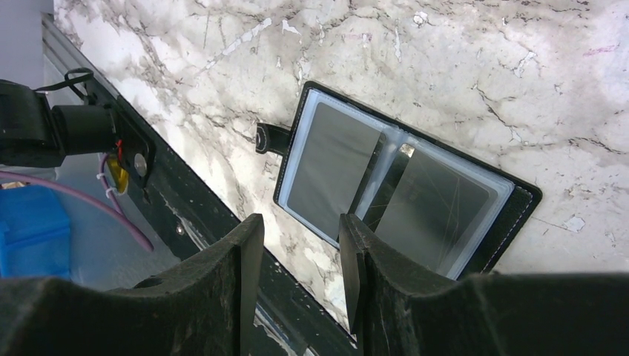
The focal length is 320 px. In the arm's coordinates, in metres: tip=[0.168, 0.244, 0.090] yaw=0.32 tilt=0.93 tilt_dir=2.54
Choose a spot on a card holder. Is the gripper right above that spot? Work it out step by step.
Card holder: pixel (446, 208)
Spot straight below the gripper: (373, 193)
Offset right in the picture ≈ 0.046 m
Offset up in the picture ≈ -0.002 m
Picture right, in the arm's axes = (cos(yaw), sin(yaw)) = (cos(0.32), sin(0.32)) = (0.949, 0.315)
Picture up, in the arm's axes = (-sin(yaw), cos(yaw)) = (-0.315, 0.949)
Move = offset right × picture right + offset up × picture up = 0.046 × (0.949, 0.315) + (-0.002) × (-0.315, 0.949) = (0.044, 0.013) m
Goal = tip + move = (0.168, 0.244) + (0.044, 0.013) = (0.212, 0.257) m
Length of the move = √(0.044² + 0.013²) = 0.046 m
Lined up (within 0.02 m)? 0.046 ≥ 0.02, so no
